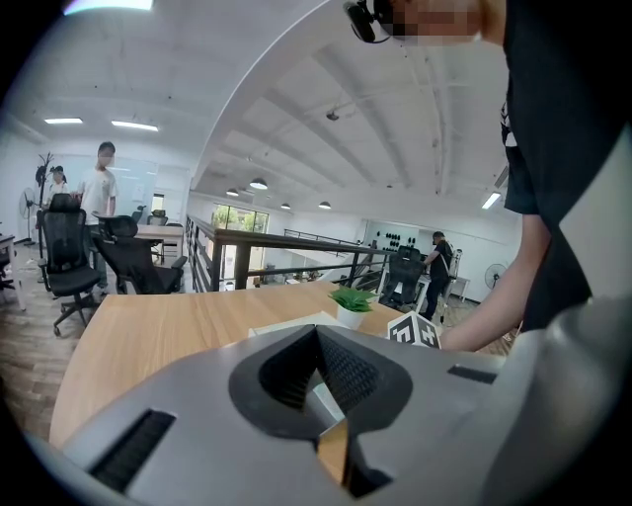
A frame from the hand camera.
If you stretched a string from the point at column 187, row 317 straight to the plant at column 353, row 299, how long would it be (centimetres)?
57.4 centimetres
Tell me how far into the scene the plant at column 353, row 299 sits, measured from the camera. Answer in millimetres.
523 millimetres
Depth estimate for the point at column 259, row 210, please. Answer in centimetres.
612.6 centimetres
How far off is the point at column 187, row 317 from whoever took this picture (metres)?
0.374 metres
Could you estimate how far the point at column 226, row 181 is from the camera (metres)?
5.653 metres
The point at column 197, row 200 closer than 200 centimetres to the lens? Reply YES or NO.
NO
